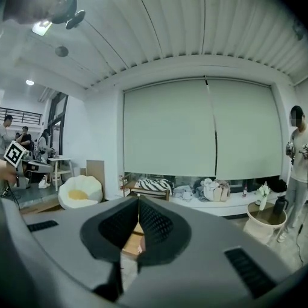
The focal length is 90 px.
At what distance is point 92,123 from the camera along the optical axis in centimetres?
179.4

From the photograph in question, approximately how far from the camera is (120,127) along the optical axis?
1.737 m

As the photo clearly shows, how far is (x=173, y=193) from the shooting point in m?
1.531

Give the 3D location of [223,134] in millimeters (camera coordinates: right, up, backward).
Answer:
(1175, 312, -1353)

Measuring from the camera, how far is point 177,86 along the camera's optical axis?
1482 mm

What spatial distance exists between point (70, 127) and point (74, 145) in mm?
631

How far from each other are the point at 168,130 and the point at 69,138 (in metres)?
2.914

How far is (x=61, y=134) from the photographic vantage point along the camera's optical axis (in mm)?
2575

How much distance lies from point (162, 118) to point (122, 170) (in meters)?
1.299

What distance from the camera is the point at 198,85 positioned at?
139.2 cm

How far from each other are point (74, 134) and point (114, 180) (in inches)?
72.32

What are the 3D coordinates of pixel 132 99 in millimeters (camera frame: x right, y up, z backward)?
(-420, 1165, -1720)

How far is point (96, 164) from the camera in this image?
178.4 cm

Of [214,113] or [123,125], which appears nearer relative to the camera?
[214,113]

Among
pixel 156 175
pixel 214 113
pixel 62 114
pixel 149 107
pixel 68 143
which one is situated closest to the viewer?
pixel 214 113

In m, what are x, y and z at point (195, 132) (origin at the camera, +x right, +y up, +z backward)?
(0.689, 0.357, -1.471)

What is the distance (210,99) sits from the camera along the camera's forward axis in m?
1.364

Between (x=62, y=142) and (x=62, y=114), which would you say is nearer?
(x=62, y=142)

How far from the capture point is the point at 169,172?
161.0cm

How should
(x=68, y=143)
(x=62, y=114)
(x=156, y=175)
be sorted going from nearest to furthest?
(x=156, y=175), (x=68, y=143), (x=62, y=114)

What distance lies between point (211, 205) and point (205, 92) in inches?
74.82

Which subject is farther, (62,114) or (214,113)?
(62,114)

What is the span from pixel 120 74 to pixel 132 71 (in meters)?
0.284
